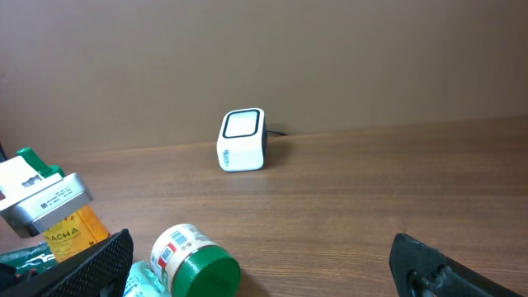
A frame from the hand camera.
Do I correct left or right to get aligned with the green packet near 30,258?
left
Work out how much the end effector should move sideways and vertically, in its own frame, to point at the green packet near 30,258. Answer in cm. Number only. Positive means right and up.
-32.1, -22.1
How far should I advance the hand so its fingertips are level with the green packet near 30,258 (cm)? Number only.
19.5
